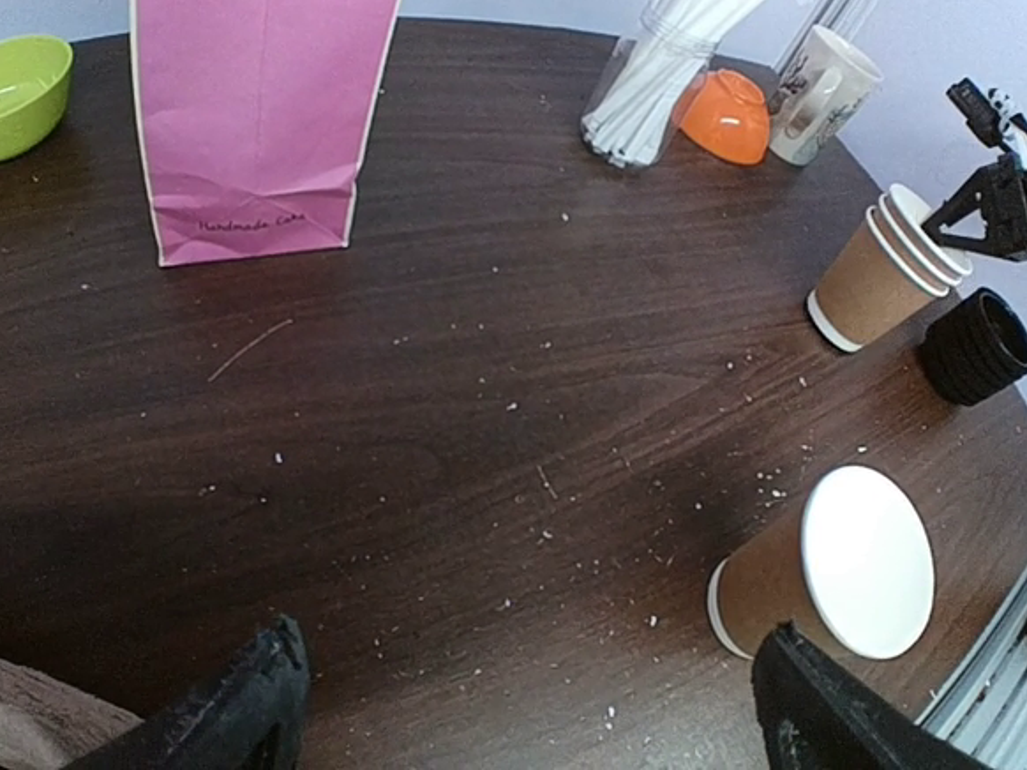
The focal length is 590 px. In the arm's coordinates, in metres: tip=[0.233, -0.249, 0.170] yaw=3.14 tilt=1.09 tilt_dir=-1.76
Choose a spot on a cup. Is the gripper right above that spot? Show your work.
Cup: pixel (844, 566)
Where the gripper would land: (407, 699)
Offset right in the picture ≈ 0.157 m
Offset up in the picture ≈ 0.042 m
Picture right, in the arm's axes = (cos(yaw), sin(yaw)) = (cos(3.14), sin(3.14)) = (-1.000, 0.002)
Picture up, in the arm's axes = (-sin(yaw), cos(yaw)) = (-0.002, -1.000)
Move = offset right * picture right + offset up * picture up = 0.157 * (-1.000, 0.002) + 0.042 * (-0.002, -1.000) = (-0.157, -0.042) m
New position = tip + move = (0.233, -0.249) + (-0.157, -0.042) = (0.076, -0.291) m
Length of the move = sqrt((-0.157)^2 + (-0.042)^2) = 0.163 m
Lined up (within 0.02 m)? 0.163 >= 0.02, so no
